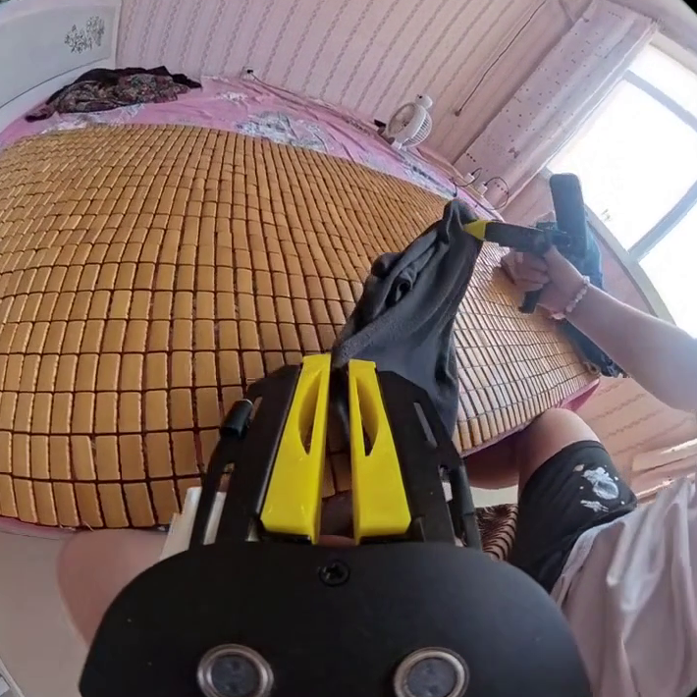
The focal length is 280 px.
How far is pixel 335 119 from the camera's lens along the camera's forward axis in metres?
1.042

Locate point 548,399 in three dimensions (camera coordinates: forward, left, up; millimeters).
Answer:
(529, -457, -112)

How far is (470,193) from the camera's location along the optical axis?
125.5 centimetres

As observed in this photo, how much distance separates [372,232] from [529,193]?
1791 mm

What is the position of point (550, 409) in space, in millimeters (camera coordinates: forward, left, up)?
(506, -446, -132)

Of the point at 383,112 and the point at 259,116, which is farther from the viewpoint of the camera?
the point at 383,112

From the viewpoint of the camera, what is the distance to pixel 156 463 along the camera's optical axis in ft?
0.609

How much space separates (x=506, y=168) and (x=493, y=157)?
0.154m

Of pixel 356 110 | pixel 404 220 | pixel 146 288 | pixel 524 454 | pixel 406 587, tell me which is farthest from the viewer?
pixel 356 110

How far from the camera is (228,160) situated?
18.41 inches

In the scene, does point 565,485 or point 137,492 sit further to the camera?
point 565,485

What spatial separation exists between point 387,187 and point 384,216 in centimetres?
19.6

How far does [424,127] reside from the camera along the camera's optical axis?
1018mm

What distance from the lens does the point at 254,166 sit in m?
0.499

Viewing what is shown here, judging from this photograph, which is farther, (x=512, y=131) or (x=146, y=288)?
(x=512, y=131)

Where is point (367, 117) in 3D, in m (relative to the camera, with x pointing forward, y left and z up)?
(1.379, -0.122, 1.446)

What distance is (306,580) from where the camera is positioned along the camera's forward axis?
0.043 m

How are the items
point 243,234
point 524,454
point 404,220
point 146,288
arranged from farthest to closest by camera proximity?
point 404,220
point 524,454
point 243,234
point 146,288

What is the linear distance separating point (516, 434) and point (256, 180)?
0.749 metres

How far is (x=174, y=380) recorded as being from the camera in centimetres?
22.8

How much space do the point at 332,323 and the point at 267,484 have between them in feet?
0.972

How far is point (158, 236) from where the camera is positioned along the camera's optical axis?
29.9 cm

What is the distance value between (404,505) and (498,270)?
2.900 ft
